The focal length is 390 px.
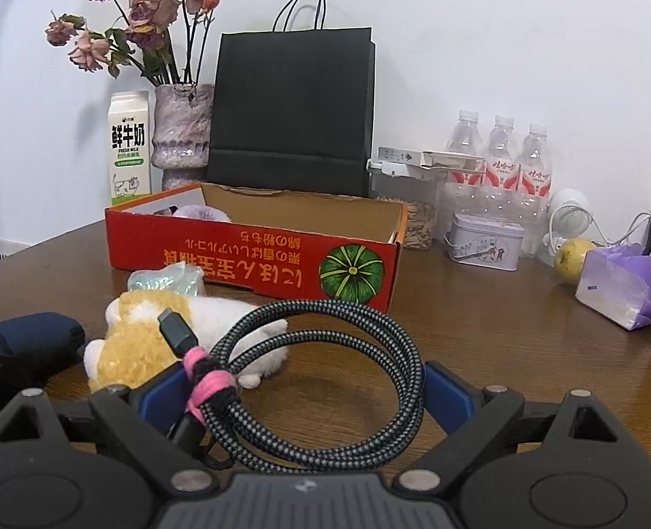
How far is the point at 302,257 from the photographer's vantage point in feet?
1.163

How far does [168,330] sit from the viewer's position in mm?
141

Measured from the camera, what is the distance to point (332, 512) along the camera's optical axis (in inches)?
1.89

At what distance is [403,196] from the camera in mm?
565

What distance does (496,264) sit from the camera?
524 mm

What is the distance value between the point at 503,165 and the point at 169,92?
1.825 feet

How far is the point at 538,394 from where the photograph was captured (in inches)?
9.76

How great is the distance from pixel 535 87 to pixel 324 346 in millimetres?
576

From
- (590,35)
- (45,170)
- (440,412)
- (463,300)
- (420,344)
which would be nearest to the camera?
(440,412)

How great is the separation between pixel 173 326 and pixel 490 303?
0.360 metres

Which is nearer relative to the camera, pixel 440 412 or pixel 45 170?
pixel 440 412

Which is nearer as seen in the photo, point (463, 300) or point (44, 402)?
point (44, 402)

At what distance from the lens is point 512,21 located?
519mm

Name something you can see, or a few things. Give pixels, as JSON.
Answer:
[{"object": "coiled braided cable", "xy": [322, 368]}]

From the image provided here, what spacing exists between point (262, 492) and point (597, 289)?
0.488 m

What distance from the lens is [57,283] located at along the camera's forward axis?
0.361m

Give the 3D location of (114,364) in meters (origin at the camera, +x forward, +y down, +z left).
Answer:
(0.169, 0.050, 0.105)

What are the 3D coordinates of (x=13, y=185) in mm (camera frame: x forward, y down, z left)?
(877, -248, 940)
